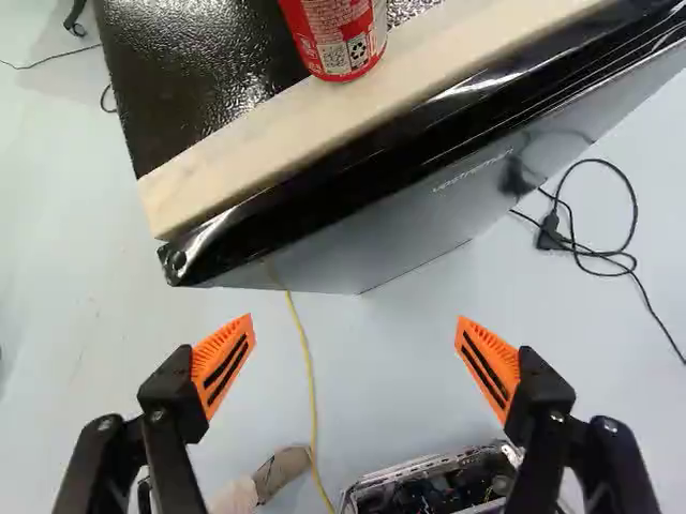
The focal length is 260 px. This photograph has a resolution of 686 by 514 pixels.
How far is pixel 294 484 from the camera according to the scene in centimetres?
92.1

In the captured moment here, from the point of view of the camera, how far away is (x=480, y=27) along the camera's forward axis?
15.7 centimetres

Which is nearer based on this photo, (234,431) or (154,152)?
(154,152)

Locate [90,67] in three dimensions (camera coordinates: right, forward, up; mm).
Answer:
(-1407, 1294, 1094)

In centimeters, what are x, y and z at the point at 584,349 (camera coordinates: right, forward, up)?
(75.7, 82.0, -25.7)

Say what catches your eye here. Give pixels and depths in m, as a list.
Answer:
- red cylindrical metal can (338,31): 0.132 m

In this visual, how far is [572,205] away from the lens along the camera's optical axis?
873mm

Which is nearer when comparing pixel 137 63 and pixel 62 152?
pixel 137 63

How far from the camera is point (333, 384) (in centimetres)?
91.6

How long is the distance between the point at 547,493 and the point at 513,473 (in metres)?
0.839

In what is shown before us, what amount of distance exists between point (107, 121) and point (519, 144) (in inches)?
71.22

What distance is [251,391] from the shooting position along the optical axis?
96.1 centimetres

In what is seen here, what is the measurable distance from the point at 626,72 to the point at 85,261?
5.709 feet

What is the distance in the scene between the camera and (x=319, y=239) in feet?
0.682

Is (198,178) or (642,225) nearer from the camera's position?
(198,178)

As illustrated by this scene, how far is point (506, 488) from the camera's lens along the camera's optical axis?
0.660m

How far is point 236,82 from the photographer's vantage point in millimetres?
186

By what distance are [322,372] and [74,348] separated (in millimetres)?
1155
